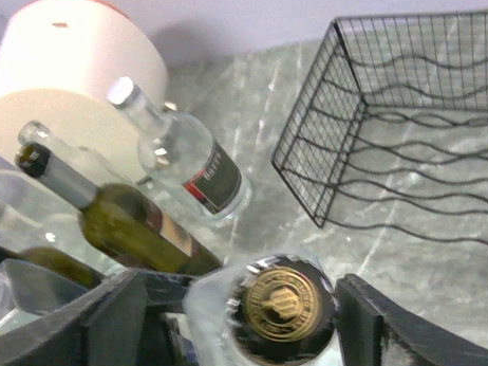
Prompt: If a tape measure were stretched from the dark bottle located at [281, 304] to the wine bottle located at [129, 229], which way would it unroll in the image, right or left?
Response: left

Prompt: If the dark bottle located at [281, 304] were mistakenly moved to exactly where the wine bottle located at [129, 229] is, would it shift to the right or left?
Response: left

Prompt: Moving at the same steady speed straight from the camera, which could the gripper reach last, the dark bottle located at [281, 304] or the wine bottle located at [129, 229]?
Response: the wine bottle

